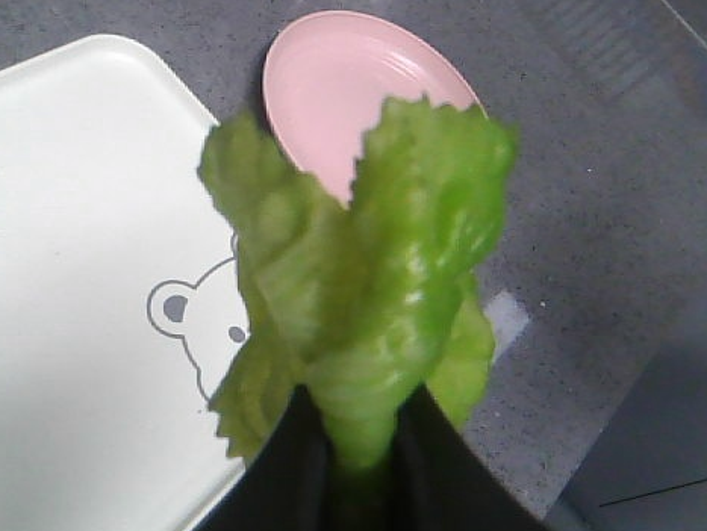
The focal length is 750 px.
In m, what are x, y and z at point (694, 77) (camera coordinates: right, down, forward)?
(0.383, -0.211, 0.843)

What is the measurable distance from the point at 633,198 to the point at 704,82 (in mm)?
256

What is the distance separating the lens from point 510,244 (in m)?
0.59

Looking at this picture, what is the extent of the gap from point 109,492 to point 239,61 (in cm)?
31.2

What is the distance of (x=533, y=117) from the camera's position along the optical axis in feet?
2.23

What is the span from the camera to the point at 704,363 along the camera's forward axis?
1.14 metres

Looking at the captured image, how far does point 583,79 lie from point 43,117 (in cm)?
52.0

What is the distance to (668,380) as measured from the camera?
1.19m

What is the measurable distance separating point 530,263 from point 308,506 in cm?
52.8

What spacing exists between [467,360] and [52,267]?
13.02 inches

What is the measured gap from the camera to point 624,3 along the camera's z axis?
0.85 metres

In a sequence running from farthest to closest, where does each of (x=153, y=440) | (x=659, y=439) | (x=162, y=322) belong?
(x=659, y=439) > (x=162, y=322) > (x=153, y=440)

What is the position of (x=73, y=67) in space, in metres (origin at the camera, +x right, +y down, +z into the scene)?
(-0.175, -0.124, 0.467)

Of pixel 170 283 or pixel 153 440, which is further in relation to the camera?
pixel 170 283

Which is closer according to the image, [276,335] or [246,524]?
[246,524]

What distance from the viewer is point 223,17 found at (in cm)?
55.5

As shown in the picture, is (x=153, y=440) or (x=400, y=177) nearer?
(x=400, y=177)

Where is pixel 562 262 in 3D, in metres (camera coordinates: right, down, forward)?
(0.169, -0.002, 0.609)

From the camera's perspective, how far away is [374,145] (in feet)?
0.36

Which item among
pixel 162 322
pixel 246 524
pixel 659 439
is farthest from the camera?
pixel 659 439

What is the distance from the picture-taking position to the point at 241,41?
0.55 metres

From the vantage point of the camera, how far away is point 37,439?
0.37m
